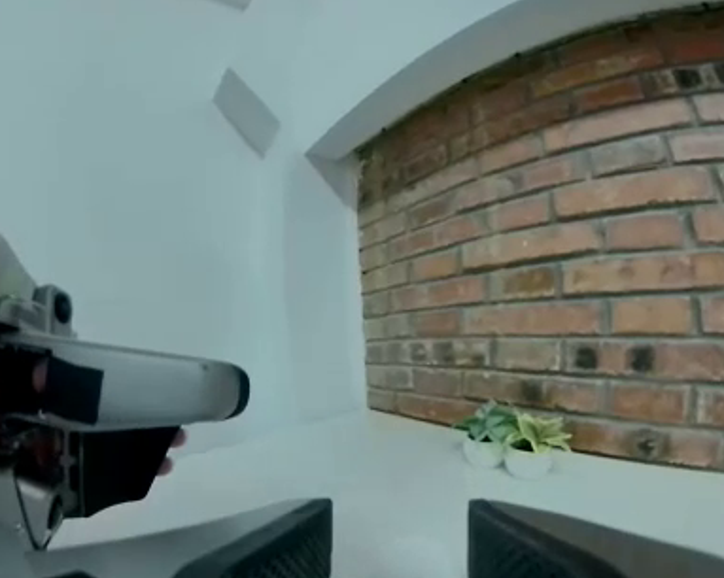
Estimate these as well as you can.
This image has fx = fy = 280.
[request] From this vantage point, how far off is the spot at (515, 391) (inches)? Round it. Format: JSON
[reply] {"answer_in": 16}
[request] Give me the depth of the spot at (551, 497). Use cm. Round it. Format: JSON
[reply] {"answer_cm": 22}
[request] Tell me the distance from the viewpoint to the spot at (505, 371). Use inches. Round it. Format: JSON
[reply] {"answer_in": 17}
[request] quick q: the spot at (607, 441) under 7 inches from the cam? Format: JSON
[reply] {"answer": false}
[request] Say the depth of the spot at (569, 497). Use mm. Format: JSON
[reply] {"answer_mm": 206}
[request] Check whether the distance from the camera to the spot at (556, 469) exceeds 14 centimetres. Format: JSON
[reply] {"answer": true}
